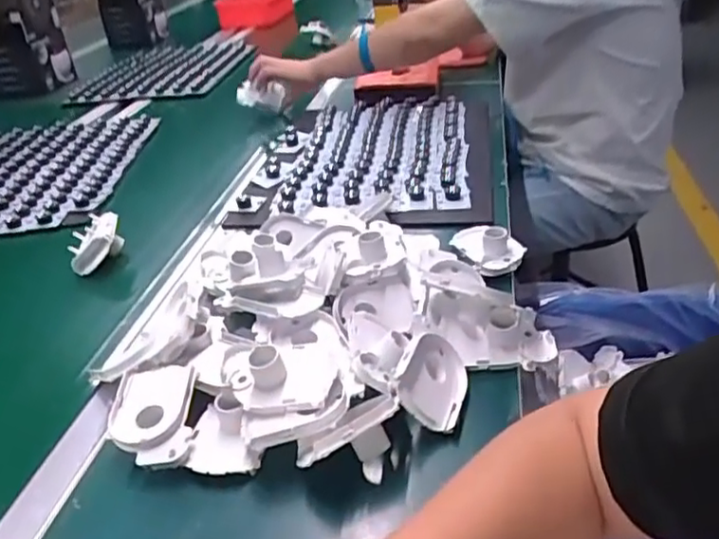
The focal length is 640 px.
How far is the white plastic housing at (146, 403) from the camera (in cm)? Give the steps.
Edges: (110, 410), (188, 409)
Actual size ≈ 6.6 cm
Size in the image = √((188 - 110)² + (410 - 409)²) = 78 px
Distance from the camera = focal length · actual size / size in the image = 640 · 6.6 / 78 = 54.2 cm
